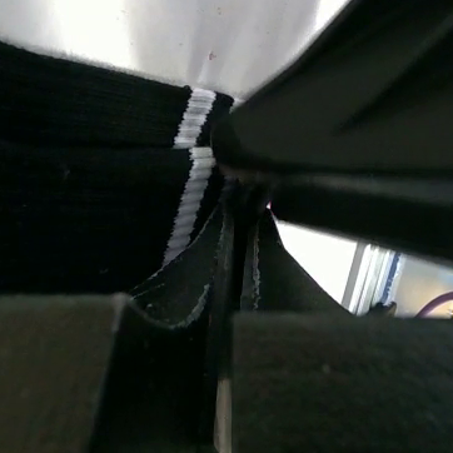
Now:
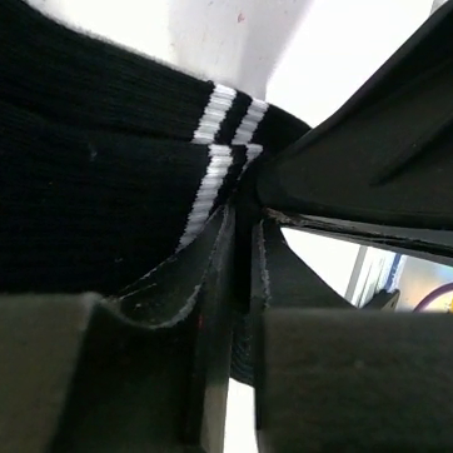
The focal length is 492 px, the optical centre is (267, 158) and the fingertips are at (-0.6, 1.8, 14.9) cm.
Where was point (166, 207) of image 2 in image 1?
[149, 215]
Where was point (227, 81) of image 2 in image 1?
[205, 85]
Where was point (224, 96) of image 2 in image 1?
[203, 100]
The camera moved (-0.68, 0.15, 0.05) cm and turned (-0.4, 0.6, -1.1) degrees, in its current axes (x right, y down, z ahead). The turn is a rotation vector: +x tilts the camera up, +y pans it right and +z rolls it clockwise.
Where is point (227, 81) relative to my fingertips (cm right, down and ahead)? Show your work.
Match in image 1: (205, 85)
Lens distortion: small
Corrected for the turn = (205, 85) rotated by (0.4, -0.6, 1.1) degrees = (201, 80)
Disparity in x = 201 − 227 = -26 px
Pixels from centre = 201 − 267 = -66 px
Depth = (focal length × move right − pixels from centre × move ahead) / disparity = (492 × (-0.68) − (-66) × 0.05) / (-26) = (-334.56 − (-3.3)) / (-26) = -331.26 / (-26) = 12.7 cm
Right of the camera = (x − centre x) × depth / focal length = (227 − 267) × 12.7 / 492 = -1.0 cm
Down from the camera = (y − centre y) × depth / focal length = (81 − 158) × 12.7 / 492 = -2.0 cm
From the fingertips = (right, down, depth) − fingertips = (-1.0, -2.0, 12.7) − (-0.6, 1.8, 14.9) = (-0.4, -3.8, -2.2) cm
Between the fingers? no
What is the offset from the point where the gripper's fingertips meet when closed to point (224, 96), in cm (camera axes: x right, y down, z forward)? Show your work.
Match in image 1: (203, 100)
Lens distortion: small
Corrected for the turn = (203, 100) rotated by (0.4, -0.6, 1.1) degrees = (199, 95)
Disparity in x = 199 − 224 = -25 px
Pixels from centre = 199 − 267 = -68 px
Depth = (focal length × move right − pixels from centre × move ahead) / disparity = (492 × (-0.68) − (-68) × 0.05) / (-25) = (-334.56 − (-3.4)) / (-25) = -331.16 / (-25) = 13.2 cm
Right of the camera = (x − centre x) × depth / focal length = (224 − 267) × 13.2 / 492 = -1.2 cm
Down from the camera = (y − centre y) × depth / focal length = (96 − 158) × 13.2 / 492 = -1.7 cm
From the fingertips = (right, down, depth) − fingertips = (-1.2, -1.7, 13.2) − (-0.6, 1.8, 14.9) = (-0.6, -3.5, -1.7) cm
Between the fingers? no
